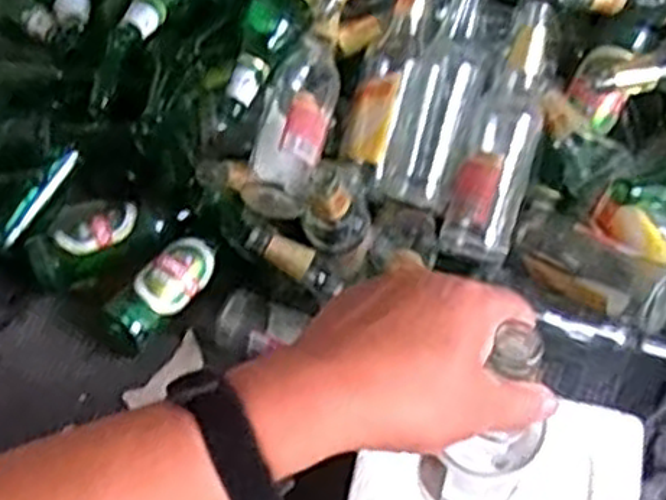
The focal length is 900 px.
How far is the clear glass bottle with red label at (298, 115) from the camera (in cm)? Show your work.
Edges: (321, 37), (272, 218)
Real size ~ 19.1 cm
Size in the image = sqrt((321 - 272)**2 + (218 - 37)**2) = 188 px
Distance = focal length * real size / size in the image = 900 * 19.1 / 188 = 91.4 cm
